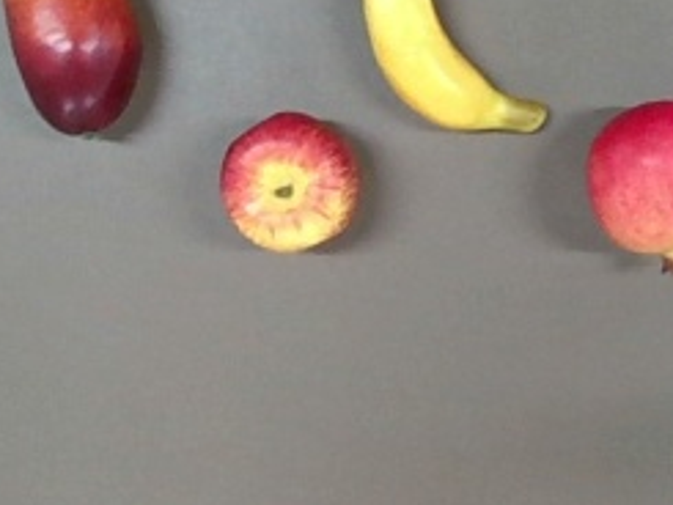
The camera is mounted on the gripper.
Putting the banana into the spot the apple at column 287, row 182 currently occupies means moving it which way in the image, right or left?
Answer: Left.
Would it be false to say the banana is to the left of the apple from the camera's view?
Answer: Yes.
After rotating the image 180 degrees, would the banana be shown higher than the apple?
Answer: No.
